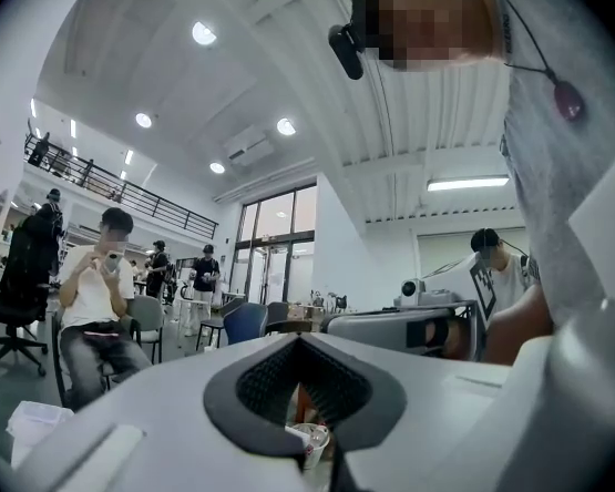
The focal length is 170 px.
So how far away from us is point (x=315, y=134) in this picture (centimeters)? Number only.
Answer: 142.6
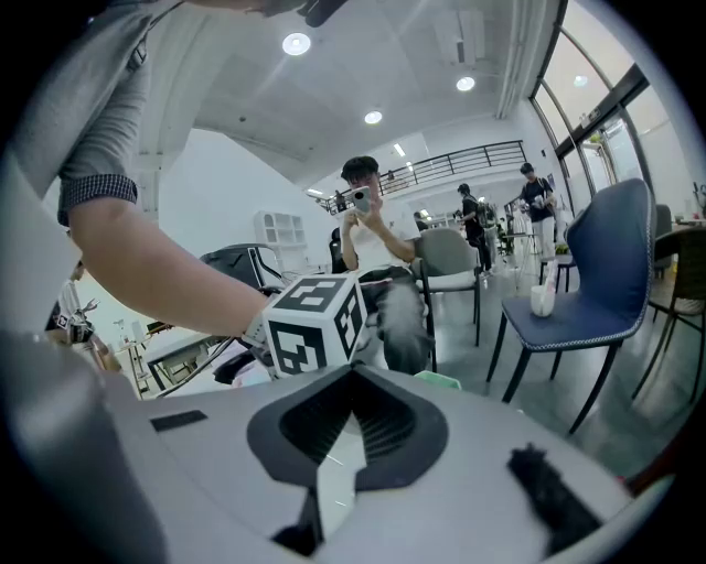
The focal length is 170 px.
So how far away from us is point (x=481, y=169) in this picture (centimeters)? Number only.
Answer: 376.0
